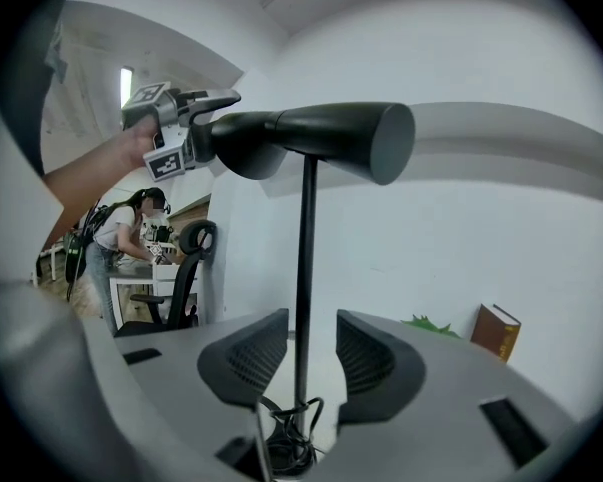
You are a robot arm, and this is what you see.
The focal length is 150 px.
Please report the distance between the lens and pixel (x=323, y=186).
57.6 cm, roughly.

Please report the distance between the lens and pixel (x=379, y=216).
43.8 cm, roughly.

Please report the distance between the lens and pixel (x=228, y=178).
73.6 cm, roughly.

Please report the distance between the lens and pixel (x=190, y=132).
17.7 cm, roughly.

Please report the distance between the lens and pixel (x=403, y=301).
37.0 cm, roughly.

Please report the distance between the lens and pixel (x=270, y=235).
73.8 cm, roughly.

